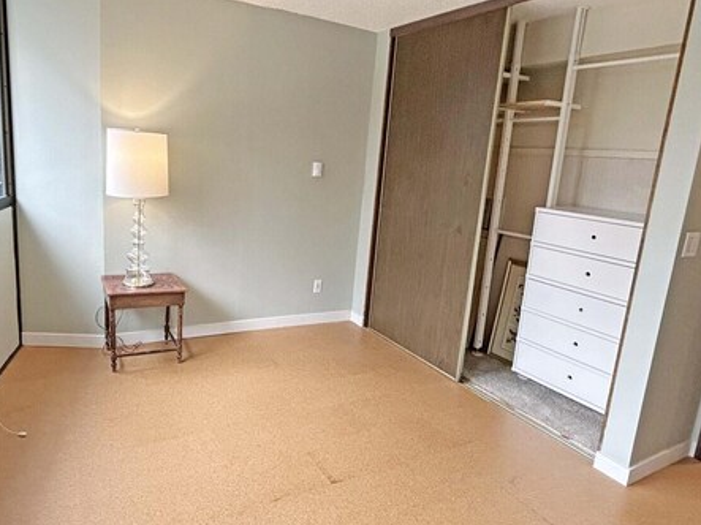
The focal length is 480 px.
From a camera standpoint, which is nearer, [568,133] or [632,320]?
[632,320]

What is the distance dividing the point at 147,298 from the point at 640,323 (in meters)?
2.51

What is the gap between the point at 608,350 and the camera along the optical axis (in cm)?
287

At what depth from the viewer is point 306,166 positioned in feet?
12.0

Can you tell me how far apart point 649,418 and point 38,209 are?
11.3ft

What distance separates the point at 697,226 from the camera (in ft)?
7.17

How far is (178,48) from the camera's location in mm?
2955

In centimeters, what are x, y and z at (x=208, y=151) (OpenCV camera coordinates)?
(-98, -76, 320)

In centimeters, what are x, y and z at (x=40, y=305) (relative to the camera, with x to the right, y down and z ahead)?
(-202, 28, 296)

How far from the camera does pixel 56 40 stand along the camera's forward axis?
263 centimetres

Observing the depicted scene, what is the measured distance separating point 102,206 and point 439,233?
7.23 feet

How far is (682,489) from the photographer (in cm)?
237

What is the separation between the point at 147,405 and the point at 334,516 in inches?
47.1

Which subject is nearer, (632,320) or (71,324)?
(632,320)

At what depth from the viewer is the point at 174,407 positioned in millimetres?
2513

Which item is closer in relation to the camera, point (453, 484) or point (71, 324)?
point (453, 484)

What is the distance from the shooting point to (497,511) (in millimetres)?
2051

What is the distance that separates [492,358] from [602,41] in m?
2.16

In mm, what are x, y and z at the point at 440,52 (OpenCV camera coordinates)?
(574, -1380, 3234)

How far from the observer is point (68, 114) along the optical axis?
2.73 m

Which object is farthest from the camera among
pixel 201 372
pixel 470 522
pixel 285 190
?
pixel 285 190

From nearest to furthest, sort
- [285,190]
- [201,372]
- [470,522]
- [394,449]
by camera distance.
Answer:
[470,522] → [394,449] → [201,372] → [285,190]

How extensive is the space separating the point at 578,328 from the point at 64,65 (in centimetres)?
340
